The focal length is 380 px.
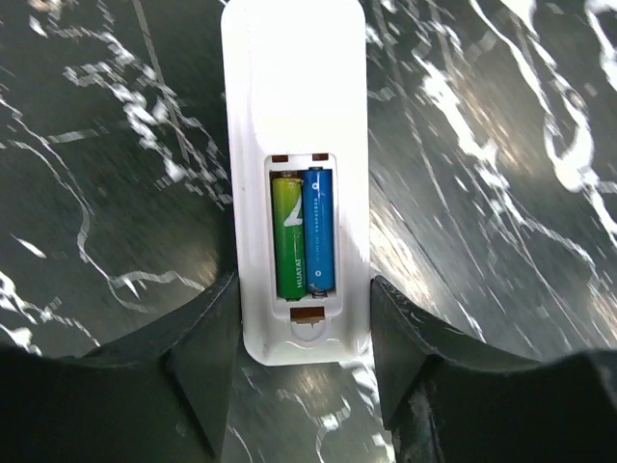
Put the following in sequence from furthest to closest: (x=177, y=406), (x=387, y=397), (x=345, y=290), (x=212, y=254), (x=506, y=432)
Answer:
(x=212, y=254) > (x=345, y=290) > (x=387, y=397) > (x=177, y=406) > (x=506, y=432)

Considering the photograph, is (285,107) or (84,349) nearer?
(285,107)

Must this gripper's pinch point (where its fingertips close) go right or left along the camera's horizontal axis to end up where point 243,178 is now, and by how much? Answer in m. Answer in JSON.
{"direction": "left", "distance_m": 0.021}

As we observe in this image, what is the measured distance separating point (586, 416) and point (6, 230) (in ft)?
0.63

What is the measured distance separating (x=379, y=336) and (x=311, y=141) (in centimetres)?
6.9

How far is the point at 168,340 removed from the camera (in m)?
0.08

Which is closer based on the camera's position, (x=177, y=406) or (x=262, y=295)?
(x=177, y=406)

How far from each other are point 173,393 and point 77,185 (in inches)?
4.51

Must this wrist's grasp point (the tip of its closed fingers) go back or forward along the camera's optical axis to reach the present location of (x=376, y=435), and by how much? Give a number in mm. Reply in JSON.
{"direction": "forward", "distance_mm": 28}

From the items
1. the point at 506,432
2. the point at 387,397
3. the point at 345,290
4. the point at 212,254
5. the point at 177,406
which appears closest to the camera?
the point at 506,432

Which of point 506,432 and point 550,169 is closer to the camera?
point 506,432

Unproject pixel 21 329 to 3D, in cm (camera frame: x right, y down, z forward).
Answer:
(-12.3, 4.0, 15.8)

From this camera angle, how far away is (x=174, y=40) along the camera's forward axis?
145 millimetres

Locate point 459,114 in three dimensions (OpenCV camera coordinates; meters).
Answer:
(0.062, -0.050, 0.156)

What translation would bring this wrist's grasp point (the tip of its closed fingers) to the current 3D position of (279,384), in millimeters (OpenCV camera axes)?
(-12, 48, 20)

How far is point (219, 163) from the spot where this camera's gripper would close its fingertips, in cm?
6.0

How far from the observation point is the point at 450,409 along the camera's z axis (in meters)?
0.07

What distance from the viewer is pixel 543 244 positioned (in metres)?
0.17

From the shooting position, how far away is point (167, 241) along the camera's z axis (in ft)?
0.51

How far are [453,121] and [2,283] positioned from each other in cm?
20.0

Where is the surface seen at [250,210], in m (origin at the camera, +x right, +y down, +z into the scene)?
(-0.021, -0.008, 0.131)

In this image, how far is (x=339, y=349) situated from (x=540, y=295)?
10.1 centimetres

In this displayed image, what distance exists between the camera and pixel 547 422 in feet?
0.14

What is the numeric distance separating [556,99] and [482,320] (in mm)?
101

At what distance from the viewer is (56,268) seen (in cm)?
15.5

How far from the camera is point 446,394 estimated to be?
0.07 meters

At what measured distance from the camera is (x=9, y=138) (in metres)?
0.15
